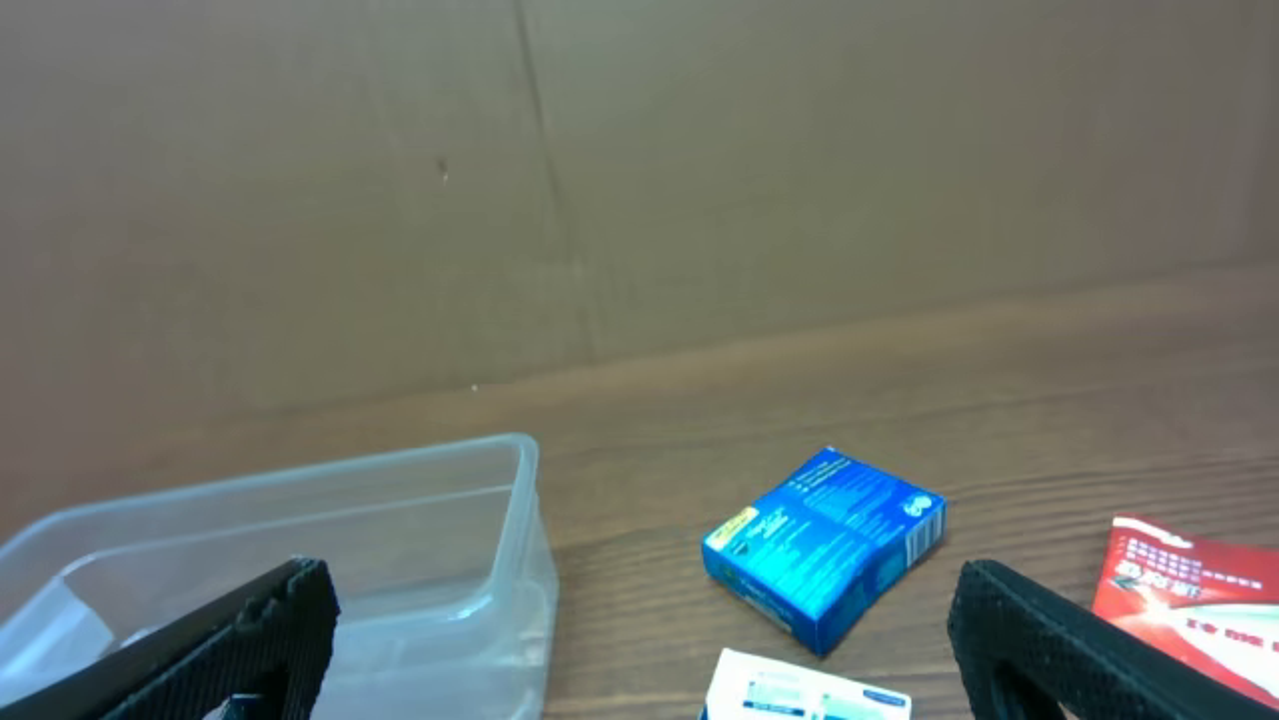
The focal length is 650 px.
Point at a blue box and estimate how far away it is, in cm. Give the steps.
Pixel: (820, 547)
Opposite edges: (776, 488), (882, 591)
Size in the image = √((882 - 776)² + (591 - 488)²) = 148 px
Real size ≈ 7.7 cm
Distance = focal length · real size / size in the image = 650 · 7.7 / 148 = 33.8 cm
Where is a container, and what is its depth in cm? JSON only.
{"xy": [420, 519], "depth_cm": 39.3}
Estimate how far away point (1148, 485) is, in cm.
37.1
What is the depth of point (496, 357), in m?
0.67
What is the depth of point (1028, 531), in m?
0.36
